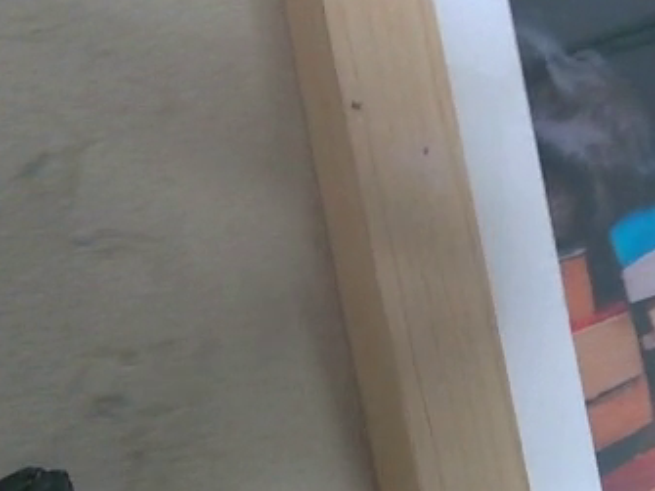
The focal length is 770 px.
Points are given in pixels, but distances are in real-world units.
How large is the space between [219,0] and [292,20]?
0.49 inches

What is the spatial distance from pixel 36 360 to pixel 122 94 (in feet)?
0.136

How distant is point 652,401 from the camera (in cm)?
15.0

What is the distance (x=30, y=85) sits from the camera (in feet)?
0.382

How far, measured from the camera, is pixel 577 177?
0.149 meters

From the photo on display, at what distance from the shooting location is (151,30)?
12.4cm

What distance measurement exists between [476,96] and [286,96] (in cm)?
3.4

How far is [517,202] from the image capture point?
0.138 m

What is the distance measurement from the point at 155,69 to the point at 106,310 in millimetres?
38

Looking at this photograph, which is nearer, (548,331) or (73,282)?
(73,282)

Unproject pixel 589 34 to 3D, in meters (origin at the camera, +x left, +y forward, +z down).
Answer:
(-0.055, 0.155, -0.044)

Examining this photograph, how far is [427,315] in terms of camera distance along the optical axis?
4.85 inches

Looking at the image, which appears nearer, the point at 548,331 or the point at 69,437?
the point at 69,437

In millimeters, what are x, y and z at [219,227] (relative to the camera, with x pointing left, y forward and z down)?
(17, 125, -3)

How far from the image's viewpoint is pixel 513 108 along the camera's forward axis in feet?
0.462

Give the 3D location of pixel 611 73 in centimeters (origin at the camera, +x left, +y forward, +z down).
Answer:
(-6.0, 15.6, -3.7)

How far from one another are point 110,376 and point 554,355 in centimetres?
7.7

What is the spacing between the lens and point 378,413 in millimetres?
128

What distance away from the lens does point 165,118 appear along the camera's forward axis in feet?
0.406

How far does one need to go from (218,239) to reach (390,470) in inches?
1.87
